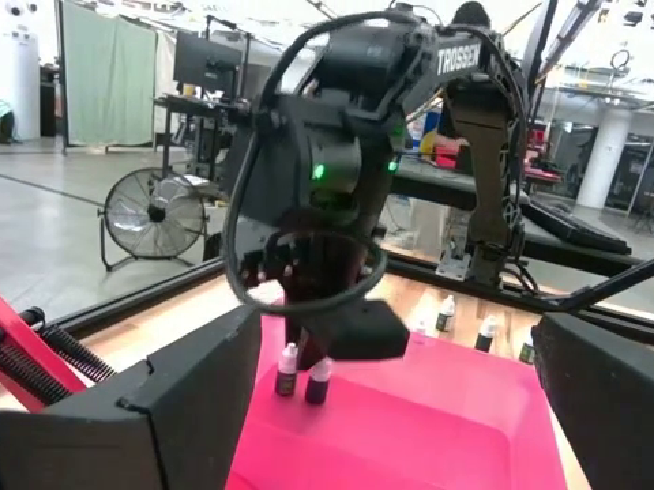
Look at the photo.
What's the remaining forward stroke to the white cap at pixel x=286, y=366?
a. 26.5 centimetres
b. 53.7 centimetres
a. 26.5 centimetres
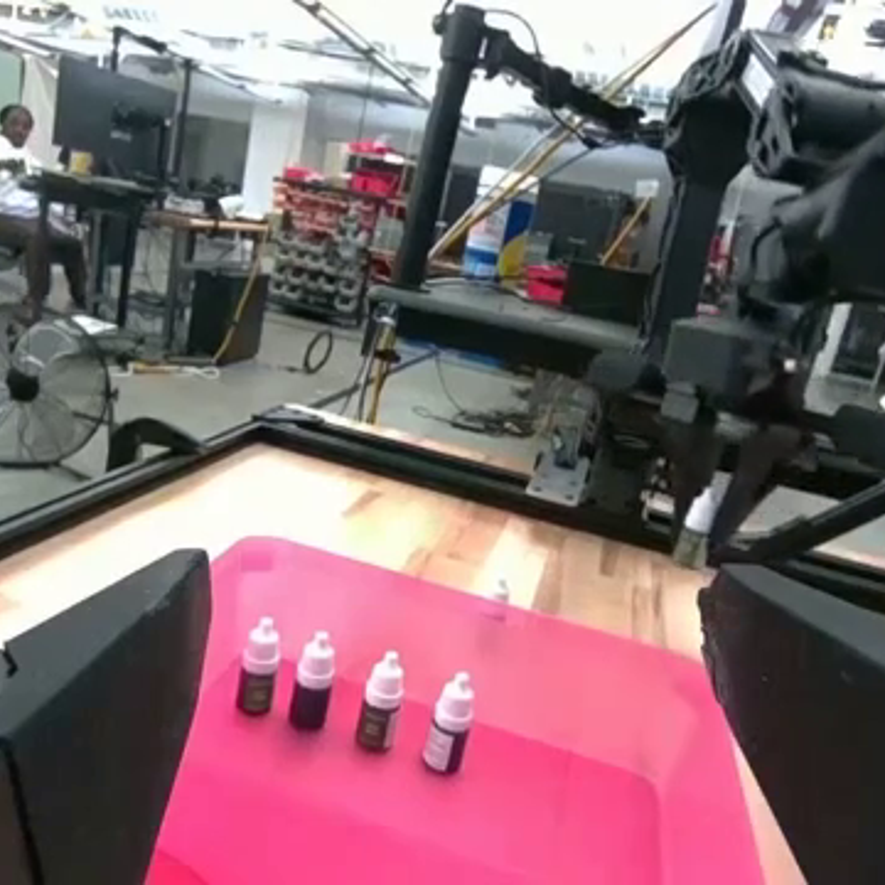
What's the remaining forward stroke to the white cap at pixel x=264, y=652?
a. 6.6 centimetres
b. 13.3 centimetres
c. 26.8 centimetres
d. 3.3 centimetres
c. 26.8 centimetres
